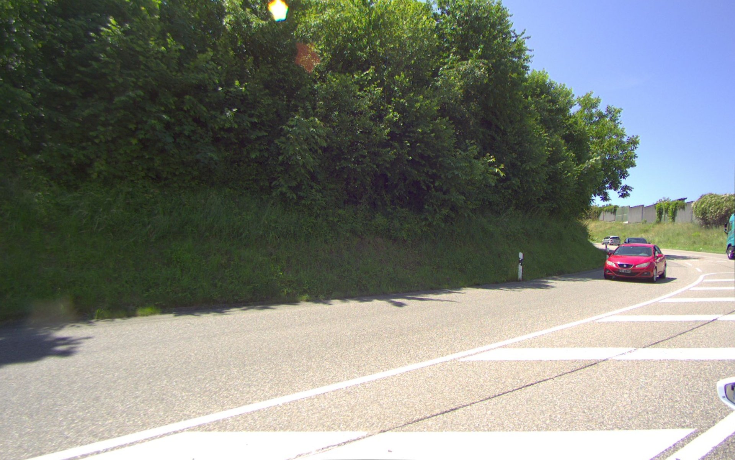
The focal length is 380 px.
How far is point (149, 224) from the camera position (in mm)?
8720

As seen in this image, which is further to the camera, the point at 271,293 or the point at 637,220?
the point at 637,220

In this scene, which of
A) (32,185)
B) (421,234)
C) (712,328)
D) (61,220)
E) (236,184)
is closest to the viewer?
(712,328)

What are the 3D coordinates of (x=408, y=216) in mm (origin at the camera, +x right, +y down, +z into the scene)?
(1410, -590, 14055)

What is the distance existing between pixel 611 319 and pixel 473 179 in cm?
933

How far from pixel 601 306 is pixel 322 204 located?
821cm

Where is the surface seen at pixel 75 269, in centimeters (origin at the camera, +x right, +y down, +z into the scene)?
(-568, 67, 726)

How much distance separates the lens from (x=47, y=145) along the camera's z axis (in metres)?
8.89

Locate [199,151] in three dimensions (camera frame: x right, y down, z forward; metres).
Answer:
(-4.47, -2.04, 9.85)

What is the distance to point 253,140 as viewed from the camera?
459 inches

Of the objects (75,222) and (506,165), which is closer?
(75,222)

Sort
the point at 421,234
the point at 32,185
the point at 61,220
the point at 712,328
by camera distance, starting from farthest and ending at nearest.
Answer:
the point at 421,234, the point at 32,185, the point at 61,220, the point at 712,328

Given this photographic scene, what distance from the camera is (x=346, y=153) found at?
12.7 meters

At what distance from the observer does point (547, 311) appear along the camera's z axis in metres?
7.49

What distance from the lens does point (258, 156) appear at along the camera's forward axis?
11480 mm

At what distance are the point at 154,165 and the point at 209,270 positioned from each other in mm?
3581

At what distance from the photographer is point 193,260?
8.65 meters

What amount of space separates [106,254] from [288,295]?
150 inches

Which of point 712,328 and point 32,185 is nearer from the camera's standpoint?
point 712,328

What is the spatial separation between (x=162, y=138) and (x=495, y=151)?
15.7m

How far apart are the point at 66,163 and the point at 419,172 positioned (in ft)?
34.5

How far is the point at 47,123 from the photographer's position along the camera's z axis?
876 cm

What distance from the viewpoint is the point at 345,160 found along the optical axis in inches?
495
